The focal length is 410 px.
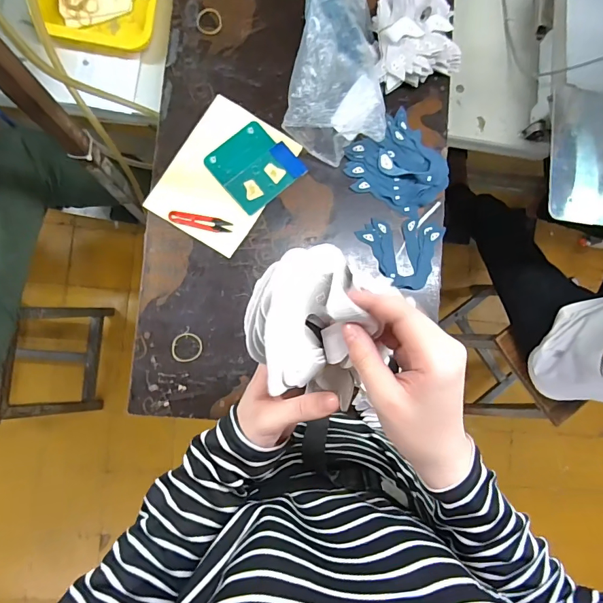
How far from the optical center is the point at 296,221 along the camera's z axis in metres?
0.69

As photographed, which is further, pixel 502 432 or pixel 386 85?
pixel 502 432

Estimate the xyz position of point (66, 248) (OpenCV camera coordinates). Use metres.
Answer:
(-0.738, -0.164, 1.335)

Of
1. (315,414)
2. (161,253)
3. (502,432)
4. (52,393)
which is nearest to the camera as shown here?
(315,414)

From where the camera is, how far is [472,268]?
4.742 feet

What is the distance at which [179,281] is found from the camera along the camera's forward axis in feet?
2.19

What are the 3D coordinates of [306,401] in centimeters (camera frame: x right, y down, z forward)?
(0.4, 7.1, 28.6)

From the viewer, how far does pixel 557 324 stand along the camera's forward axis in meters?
0.83

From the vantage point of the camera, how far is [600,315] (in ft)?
2.54

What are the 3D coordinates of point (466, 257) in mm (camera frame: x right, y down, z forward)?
(598, -158, 1456)

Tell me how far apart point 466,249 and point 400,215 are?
85.0cm

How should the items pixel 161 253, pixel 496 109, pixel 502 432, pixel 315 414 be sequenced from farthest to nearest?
pixel 502 432 > pixel 496 109 > pixel 161 253 > pixel 315 414

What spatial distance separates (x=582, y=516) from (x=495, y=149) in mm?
1527

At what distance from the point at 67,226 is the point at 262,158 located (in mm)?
928

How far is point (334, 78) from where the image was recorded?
0.66 meters

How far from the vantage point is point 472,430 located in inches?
56.58

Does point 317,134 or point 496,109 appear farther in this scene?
point 496,109

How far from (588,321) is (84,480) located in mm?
1529

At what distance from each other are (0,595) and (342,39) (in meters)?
1.82

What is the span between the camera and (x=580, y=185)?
0.85 m

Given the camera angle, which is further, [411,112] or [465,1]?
[465,1]

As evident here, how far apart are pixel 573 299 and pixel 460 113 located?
1.492 ft

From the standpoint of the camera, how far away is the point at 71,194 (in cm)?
86.3
